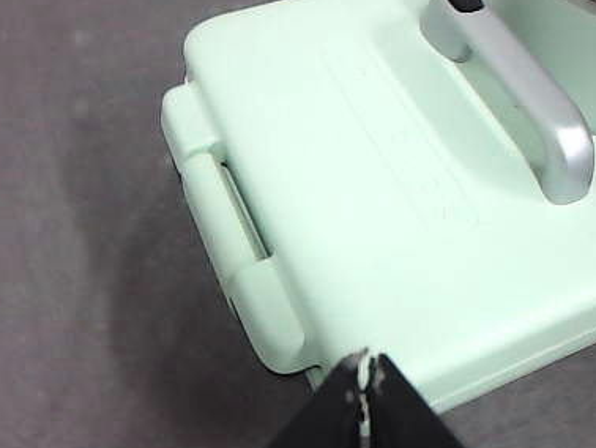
Prompt: Must the end effector translate rightward to align with the closed grill plate at (401, 166)?
Response: Yep.

